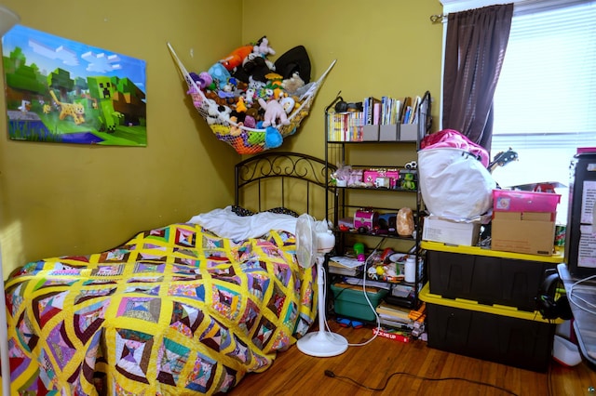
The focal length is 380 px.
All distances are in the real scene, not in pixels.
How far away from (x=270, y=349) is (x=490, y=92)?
6.83ft

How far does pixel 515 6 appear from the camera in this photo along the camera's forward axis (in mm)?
2422

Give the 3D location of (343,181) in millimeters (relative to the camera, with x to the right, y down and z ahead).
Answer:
(318, -115, 2705)

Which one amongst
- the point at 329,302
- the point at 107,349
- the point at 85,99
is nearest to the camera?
the point at 107,349

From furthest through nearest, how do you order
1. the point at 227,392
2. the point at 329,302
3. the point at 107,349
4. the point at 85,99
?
the point at 329,302
the point at 85,99
the point at 227,392
the point at 107,349

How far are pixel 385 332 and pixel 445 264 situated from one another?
63cm

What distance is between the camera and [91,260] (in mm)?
2219

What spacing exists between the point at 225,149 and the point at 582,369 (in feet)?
9.66

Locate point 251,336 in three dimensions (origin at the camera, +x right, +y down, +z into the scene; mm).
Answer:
(-248, 743, 2066)

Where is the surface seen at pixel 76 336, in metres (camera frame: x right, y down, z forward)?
(-0.89, 0.56, 1.55)

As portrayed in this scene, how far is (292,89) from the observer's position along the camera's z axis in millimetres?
3115

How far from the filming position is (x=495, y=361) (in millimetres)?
2209

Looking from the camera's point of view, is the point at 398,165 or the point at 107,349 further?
the point at 398,165

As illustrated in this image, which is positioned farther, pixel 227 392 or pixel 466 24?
pixel 466 24

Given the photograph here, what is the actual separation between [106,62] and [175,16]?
75 cm

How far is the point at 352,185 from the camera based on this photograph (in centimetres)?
269

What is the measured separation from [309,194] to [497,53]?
1.69 m

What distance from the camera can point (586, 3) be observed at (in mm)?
2264

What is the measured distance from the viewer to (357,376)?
207 cm

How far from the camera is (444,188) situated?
7.08 feet

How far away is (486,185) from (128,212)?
2261mm

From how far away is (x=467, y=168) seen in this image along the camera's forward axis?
2.09m

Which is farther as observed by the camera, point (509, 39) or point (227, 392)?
point (509, 39)
